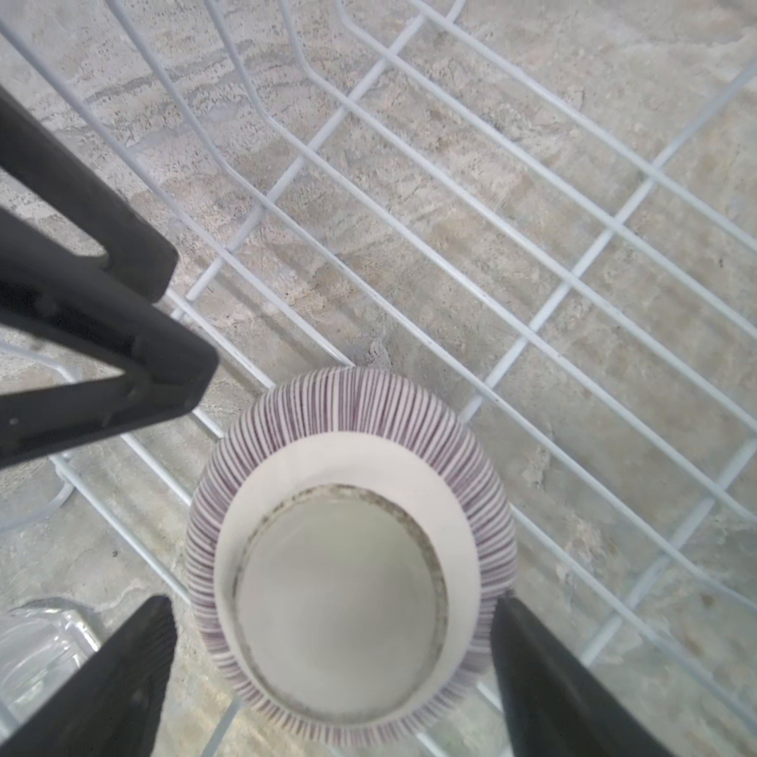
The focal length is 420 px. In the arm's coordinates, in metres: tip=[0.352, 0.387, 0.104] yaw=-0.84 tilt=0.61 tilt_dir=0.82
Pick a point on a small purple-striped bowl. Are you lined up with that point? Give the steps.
Small purple-striped bowl: at (354, 534)
Where the gripper would land if it went straight down: (328, 619)
Error right in the picture ≈ 0.005 m
Error up in the picture ≈ 0.018 m
Picture right, in the arm's axes = (cos(yaw), sin(yaw)) = (cos(-0.84), sin(-0.84)) = (0.667, -0.745)
Picture up, in the arm's axes = (-sin(yaw), cos(yaw)) = (0.745, 0.667)
Move = error right × picture right + error up × picture up = 0.005 × (0.667, -0.745) + 0.018 × (0.745, 0.667) = (0.017, 0.008) m
New position = tip + move = (0.352, 0.387) + (0.017, 0.008) = (0.369, 0.395) m
Distance to move = √(0.017² + 0.008²) = 0.019 m
Lined up (within 0.02 m)? 0.019 < 0.02, so yes
